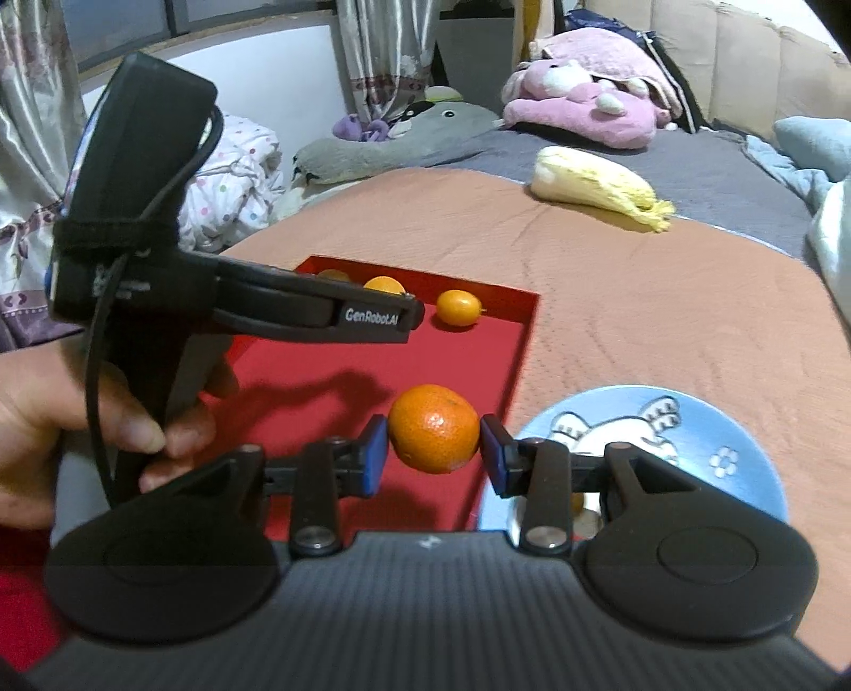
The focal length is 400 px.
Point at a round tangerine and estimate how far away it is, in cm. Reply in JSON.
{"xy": [434, 428], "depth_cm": 12.7}
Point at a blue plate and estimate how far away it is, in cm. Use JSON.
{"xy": [692, 426], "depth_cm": 23.1}
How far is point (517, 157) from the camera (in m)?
0.690
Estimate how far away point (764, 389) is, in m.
0.254
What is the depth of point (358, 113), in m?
1.458
